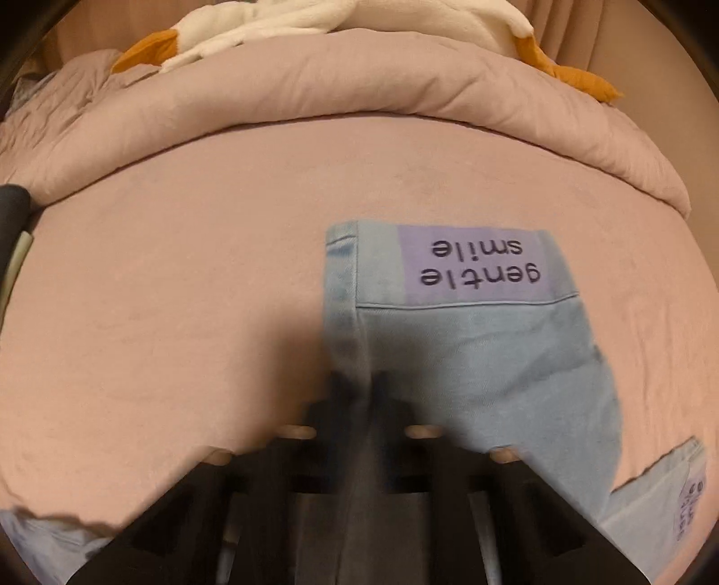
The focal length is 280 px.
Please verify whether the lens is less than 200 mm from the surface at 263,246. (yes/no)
Yes
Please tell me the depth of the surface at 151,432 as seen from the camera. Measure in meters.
About 0.108 m
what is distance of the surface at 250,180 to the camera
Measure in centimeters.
About 18.3 cm
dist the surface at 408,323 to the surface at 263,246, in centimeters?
About 9.6 cm
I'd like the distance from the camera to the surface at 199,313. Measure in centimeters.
About 13.8 cm
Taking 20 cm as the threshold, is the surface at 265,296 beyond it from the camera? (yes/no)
No
